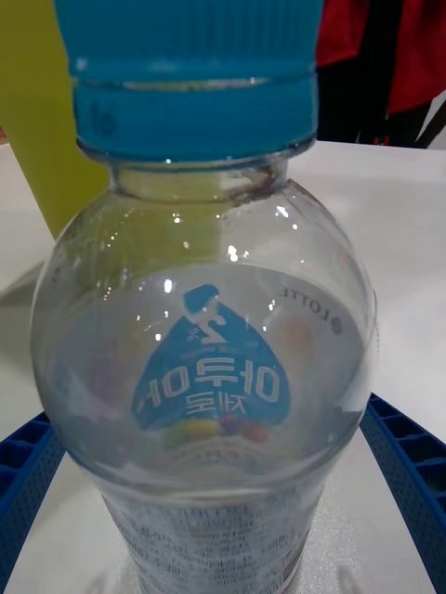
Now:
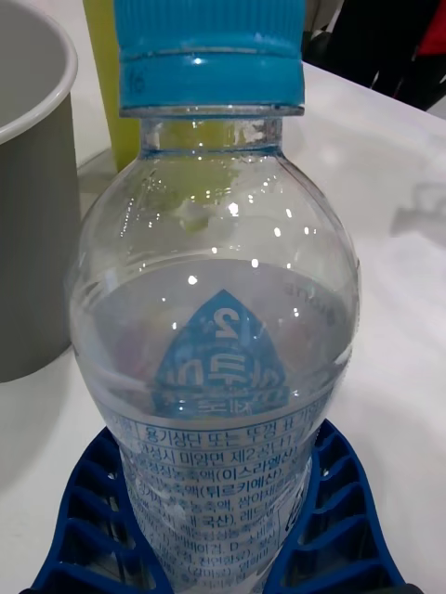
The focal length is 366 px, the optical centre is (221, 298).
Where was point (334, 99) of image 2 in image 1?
[321, 157]
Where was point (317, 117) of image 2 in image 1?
[307, 175]
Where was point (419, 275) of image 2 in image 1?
out of view
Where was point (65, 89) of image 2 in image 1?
out of view
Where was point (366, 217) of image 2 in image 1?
[414, 258]
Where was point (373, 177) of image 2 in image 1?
[400, 215]
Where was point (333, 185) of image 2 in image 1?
[353, 232]
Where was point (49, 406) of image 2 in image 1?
out of view
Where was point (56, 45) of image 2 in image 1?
out of view
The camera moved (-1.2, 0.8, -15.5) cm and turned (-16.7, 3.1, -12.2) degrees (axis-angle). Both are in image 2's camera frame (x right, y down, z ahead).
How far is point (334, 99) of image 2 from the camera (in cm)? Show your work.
In image 1: (321, 157)
Lens distortion: small
With the camera's turn undone = (321, 157) rotated by (16.7, -3.1, 12.2) degrees = (359, 48)
Shift in y = 48 − 99 = -51 px
Pixels from centre = 48 − 298 = -250 px
Depth = (focal length × move down − pixels from centre × move ahead) ÷ shift = (366 × 0.8 − (-250) × (-15.5)) ÷ (-51) = (292.8 − 3875) ÷ (-51) = -3582.2 ÷ (-51) = 70.2 cm
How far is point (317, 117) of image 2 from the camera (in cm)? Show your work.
In image 1: (307, 175)
Lens distortion: small
With the camera's turn undone = (307, 175) rotated by (16.7, -3.1, 12.2) degrees = (337, 67)
Shift in y = 67 − 117 = -50 px
Pixels from centre = 67 − 298 = -231 px
Depth = (focal length × move down − pixels from centre × move ahead) ÷ shift = (366 × 0.8 − (-231) × (-15.5)) ÷ (-50) = (292.8 − 3580.5) ÷ (-50) = -3287.7 ÷ (-50) = 65.8 cm
